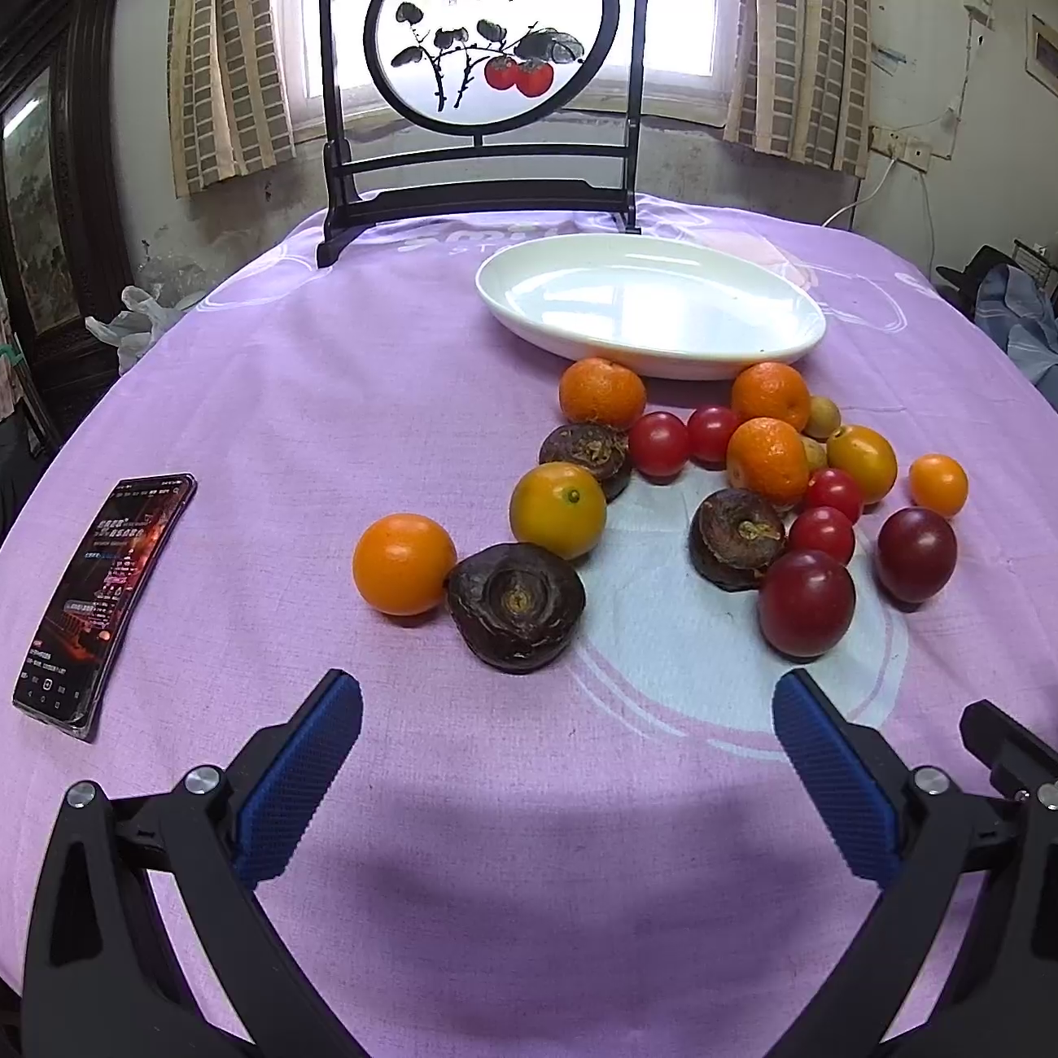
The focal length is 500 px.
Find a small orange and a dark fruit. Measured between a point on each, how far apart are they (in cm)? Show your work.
Small orange: pixel (403, 560), depth: about 16.5 cm
Dark fruit: pixel (516, 601), depth: about 16.4 cm
Difference in the image plane: about 4.1 cm
Depth difference = 16.5 - 16.4 = 0.1 cm
Total distance = sqrt(difference in the image plane^2 + depth difference^2) = sqrt(4.1^2 + 0.1^2) = 4.1 cm
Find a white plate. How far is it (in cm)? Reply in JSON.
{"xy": [675, 310], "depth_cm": 35.0}
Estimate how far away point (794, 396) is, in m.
0.23
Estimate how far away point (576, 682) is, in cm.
16.7
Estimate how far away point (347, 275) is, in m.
0.40
